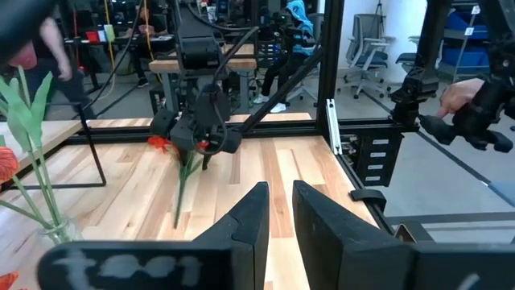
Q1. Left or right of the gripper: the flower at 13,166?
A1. left

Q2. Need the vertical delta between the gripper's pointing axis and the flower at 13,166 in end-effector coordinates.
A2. up 0.8 centimetres

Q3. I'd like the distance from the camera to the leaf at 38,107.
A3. 34.7 centimetres

